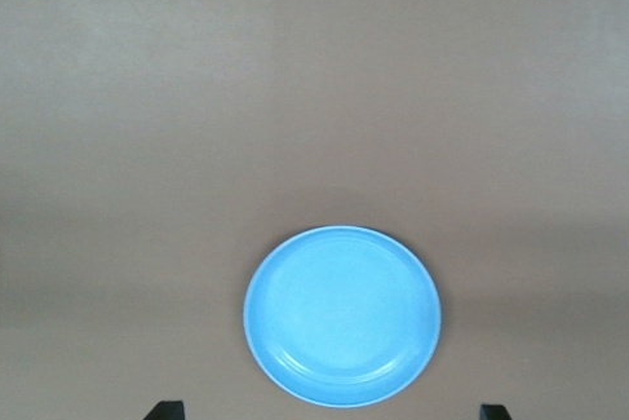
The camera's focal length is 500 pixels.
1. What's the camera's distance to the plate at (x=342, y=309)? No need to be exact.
I'd estimate 53 centimetres.
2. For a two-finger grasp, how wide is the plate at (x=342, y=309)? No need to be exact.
Around 20 centimetres across.
